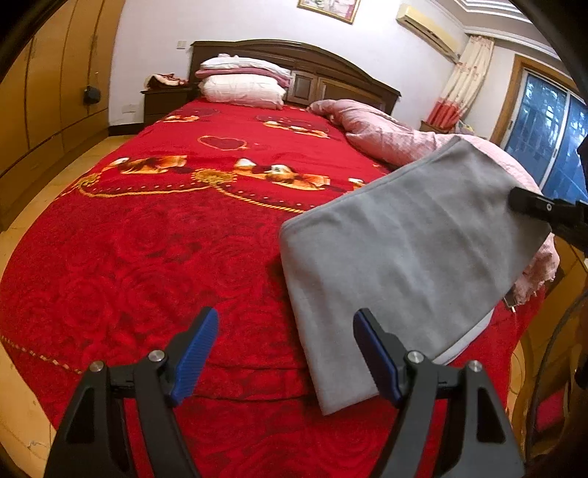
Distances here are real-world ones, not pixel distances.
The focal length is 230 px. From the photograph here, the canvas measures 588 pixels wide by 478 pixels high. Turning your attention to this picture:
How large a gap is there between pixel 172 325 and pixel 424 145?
81.7cm

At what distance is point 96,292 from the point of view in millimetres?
173

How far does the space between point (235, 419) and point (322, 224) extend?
7.57 inches

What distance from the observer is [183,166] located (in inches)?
15.68

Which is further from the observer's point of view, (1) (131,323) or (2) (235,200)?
(2) (235,200)

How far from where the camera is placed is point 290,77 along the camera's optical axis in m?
1.266

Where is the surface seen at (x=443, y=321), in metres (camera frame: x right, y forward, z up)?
(0.120, 0.133, -0.053)

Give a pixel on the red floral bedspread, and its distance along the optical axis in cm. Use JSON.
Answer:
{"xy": [147, 239], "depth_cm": 23.9}

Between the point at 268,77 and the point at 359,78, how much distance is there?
3.578ft

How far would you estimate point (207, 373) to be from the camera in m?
0.161

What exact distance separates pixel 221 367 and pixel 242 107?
4.728 ft

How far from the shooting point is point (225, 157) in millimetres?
452

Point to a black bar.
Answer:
[548, 211]

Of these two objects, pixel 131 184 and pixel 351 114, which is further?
pixel 351 114

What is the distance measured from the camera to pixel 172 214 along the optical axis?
284 millimetres

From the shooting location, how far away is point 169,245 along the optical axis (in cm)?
24.1

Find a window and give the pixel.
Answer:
[548,140]

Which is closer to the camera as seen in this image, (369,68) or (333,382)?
(333,382)

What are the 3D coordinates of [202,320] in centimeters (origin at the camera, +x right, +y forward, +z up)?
(-3.8, 9.7, -3.3)

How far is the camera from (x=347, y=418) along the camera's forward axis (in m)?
0.160
